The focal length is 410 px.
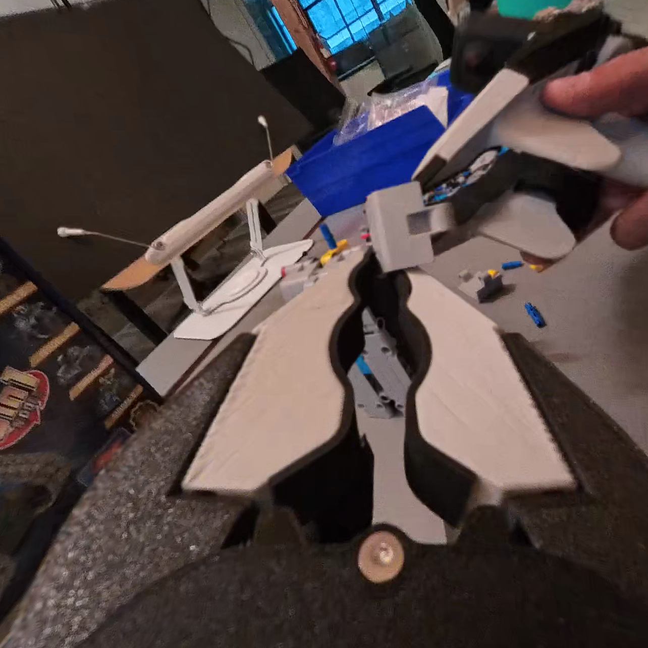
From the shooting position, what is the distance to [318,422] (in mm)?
76

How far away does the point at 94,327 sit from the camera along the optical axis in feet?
1.396

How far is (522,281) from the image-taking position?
0.294m

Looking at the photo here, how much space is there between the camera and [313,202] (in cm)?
72.0

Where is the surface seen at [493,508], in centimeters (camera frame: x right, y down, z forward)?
(2.6, 2.7, 5.9)

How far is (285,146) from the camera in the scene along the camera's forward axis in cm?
60.5

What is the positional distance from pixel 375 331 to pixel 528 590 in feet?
0.568

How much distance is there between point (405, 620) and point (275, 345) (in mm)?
58

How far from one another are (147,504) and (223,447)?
1.3 cm

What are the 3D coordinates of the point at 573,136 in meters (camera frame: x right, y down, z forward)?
(0.097, -0.073, 0.139)

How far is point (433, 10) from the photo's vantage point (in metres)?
2.789

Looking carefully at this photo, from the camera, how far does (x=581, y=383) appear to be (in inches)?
8.08

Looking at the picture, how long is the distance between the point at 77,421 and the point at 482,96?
41.7 centimetres

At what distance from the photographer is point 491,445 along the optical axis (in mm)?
68

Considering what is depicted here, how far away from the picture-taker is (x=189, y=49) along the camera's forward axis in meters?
0.588

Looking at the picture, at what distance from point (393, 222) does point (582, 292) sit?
0.208m

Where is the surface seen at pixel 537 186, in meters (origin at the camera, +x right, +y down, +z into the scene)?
(0.107, -0.069, 0.183)

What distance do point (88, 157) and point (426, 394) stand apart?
0.546 m
